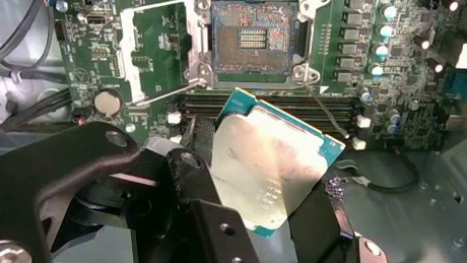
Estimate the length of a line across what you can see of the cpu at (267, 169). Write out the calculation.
Actual span ≈ 3.9 cm
Edge pixels: (213, 140), (309, 193)
Span in the image = √((309 − 213)² + (193 − 140)²) = 110 px
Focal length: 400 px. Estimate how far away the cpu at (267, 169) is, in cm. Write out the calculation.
Depth = focal length × actual span / span in the image = 400 × 3.9 / 110 = 14.2 cm
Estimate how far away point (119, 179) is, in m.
0.105
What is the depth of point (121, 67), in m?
0.305
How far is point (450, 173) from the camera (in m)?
0.277
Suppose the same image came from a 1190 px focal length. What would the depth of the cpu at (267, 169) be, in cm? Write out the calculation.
Depth = focal length × actual span / span in the image = 1190 × 3.9 / 110 = 42.2 cm
